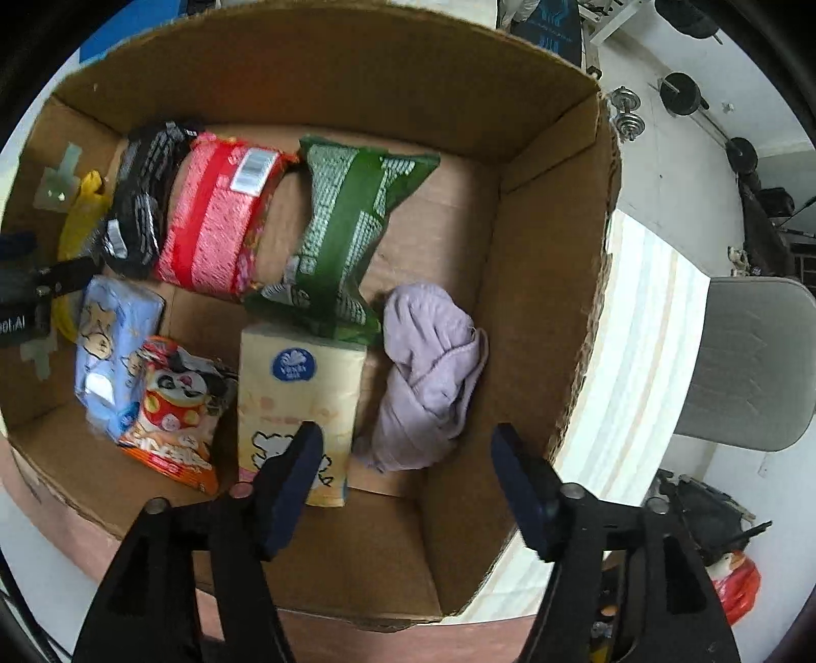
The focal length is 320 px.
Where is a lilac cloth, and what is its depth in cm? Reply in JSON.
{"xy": [428, 377], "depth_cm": 14.4}
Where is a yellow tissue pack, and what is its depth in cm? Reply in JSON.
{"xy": [301, 398], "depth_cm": 13.9}
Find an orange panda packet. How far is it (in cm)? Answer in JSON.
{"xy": [173, 408], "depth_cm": 14.1}
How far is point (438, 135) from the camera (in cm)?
15.0
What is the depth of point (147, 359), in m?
0.144
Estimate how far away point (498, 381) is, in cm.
13.9
